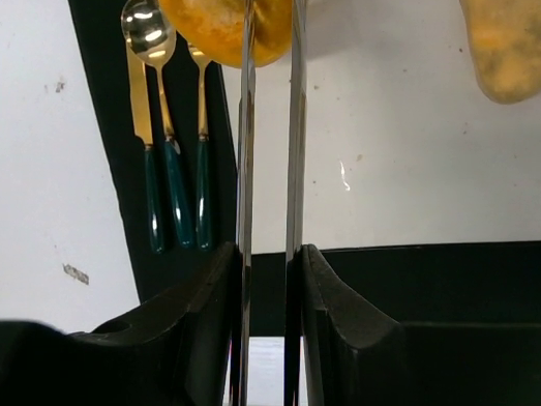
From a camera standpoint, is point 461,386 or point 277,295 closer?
point 461,386

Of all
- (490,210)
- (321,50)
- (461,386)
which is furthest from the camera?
(321,50)

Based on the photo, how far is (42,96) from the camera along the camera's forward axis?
14.08 inches

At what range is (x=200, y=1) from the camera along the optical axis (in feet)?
0.662

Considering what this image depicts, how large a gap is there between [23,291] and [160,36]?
0.295 meters

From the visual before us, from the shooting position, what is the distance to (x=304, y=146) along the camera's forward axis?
26.0cm

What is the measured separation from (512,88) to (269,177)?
14.9 centimetres

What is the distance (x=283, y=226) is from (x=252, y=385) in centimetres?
14.6

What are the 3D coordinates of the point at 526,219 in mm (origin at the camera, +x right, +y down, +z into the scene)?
(145, 9, 223)

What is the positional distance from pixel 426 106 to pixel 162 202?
0.660ft

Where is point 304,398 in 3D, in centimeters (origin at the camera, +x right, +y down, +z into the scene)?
(2.6, 14.6, 30.2)

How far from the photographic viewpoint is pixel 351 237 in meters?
0.261

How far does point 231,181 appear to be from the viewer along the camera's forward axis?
29.2cm

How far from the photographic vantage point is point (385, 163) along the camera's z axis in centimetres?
24.9

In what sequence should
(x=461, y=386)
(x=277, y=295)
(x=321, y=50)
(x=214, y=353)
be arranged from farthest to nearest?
(x=277, y=295) > (x=321, y=50) > (x=214, y=353) > (x=461, y=386)

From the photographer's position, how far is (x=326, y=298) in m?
0.092

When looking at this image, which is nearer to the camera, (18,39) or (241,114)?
(241,114)

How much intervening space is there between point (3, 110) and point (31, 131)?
0.038m

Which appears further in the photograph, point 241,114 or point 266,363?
point 266,363

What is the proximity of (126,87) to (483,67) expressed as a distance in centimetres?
25.1

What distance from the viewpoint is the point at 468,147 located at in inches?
9.04

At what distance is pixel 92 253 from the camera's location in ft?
1.209

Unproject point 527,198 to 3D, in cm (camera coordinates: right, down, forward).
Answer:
(14.4, -0.3, 22.2)
